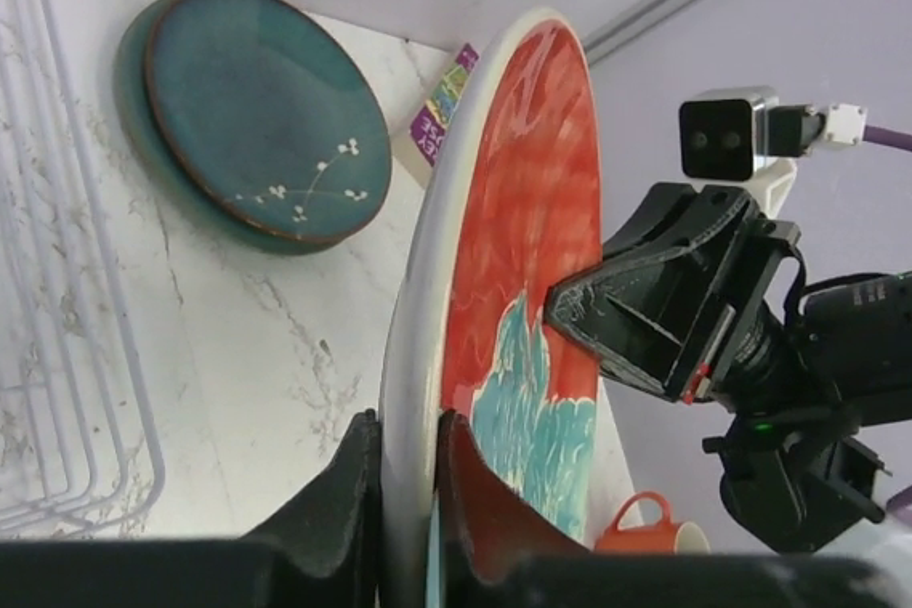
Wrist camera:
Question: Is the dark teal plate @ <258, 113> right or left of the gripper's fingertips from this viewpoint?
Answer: Left.

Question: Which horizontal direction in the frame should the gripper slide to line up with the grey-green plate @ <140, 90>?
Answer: Left.

